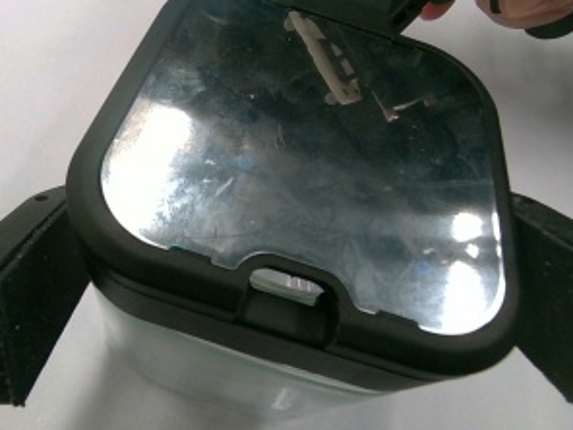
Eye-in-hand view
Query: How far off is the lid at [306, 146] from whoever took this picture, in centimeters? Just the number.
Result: 7.5
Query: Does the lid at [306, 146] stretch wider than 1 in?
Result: yes
